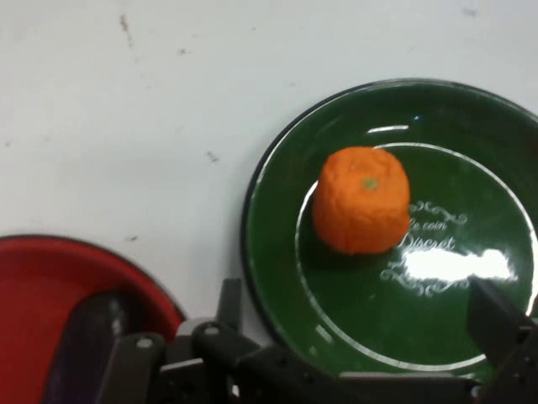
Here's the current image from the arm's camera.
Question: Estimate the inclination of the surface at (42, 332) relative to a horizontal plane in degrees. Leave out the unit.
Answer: 7

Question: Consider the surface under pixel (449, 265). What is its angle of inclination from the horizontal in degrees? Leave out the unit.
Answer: 0

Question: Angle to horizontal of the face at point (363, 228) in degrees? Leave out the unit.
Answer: 67

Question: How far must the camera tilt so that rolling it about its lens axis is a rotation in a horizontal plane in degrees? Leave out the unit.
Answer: 25

